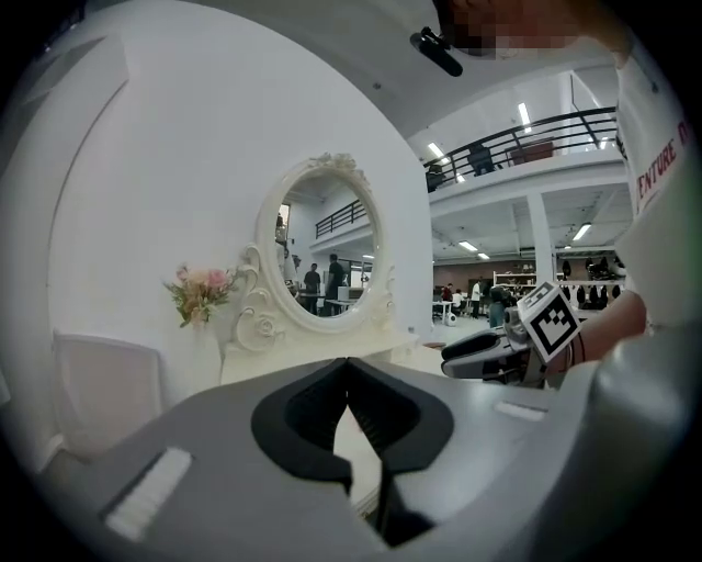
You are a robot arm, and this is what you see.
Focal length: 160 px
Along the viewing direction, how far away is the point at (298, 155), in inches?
21.1 in.
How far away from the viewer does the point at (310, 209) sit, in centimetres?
58.6 cm.
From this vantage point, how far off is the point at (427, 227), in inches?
41.5 in.
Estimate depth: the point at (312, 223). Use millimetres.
591 mm.
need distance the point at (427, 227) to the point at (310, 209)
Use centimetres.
83.6 cm.
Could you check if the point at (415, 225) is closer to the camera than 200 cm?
Yes.
